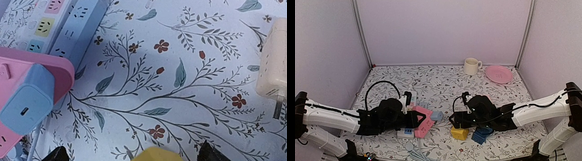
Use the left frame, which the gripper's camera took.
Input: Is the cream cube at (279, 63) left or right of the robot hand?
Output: right
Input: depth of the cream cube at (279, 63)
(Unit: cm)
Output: 9.8 cm
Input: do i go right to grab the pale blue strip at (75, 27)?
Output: no
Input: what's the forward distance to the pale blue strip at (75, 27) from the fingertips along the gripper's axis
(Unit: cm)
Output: 17.6 cm
